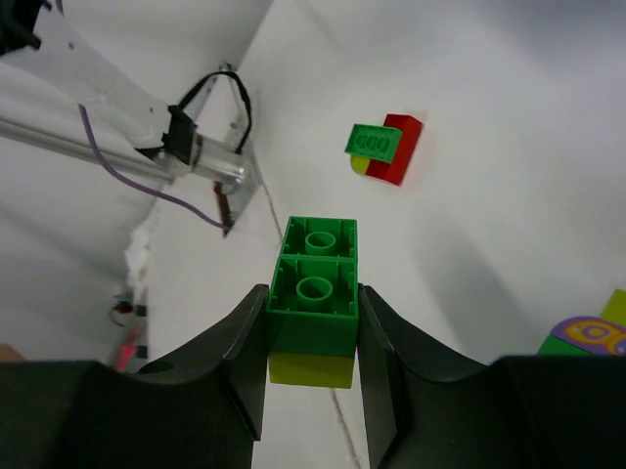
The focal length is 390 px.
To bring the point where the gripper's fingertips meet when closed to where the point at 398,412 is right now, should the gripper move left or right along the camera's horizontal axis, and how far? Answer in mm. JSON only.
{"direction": "right", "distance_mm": 17}

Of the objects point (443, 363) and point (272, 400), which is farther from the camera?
point (272, 400)

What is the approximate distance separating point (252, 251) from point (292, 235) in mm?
408

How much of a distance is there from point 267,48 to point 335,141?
33.5cm

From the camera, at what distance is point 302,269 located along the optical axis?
0.483ft

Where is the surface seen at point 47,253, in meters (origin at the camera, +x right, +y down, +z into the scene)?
(-0.810, 0.043, 1.130)

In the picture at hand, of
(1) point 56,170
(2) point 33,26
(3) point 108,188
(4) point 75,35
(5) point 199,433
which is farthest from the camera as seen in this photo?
(3) point 108,188

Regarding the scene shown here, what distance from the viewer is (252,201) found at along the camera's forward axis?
60.0 centimetres

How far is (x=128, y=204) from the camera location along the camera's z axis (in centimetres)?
107.7

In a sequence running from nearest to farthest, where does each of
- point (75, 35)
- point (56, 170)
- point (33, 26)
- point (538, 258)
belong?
point (538, 258)
point (33, 26)
point (75, 35)
point (56, 170)

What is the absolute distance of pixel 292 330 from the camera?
0.130m

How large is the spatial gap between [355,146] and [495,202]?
156 mm

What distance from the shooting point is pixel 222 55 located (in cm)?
85.7

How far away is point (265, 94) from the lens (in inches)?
25.85

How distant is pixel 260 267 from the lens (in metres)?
0.538

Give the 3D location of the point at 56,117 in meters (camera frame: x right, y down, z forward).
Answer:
(-0.572, -0.264, 0.825)

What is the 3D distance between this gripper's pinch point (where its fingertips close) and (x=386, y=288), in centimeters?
22.1

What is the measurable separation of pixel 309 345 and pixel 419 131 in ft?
0.932

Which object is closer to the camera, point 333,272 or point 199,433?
point 199,433

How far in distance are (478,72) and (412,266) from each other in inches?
6.94

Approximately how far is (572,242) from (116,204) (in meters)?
1.103

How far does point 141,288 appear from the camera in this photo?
99.6 cm

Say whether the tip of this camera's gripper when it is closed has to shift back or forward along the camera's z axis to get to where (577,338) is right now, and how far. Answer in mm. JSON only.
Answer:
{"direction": "forward", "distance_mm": 49}

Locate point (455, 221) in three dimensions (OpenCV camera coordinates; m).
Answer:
(0.111, -0.015, 0.316)

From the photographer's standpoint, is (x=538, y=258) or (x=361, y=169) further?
(x=361, y=169)

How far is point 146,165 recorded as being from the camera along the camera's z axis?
957 millimetres

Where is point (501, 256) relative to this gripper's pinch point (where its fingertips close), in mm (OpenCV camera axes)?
(135, -9, 131)
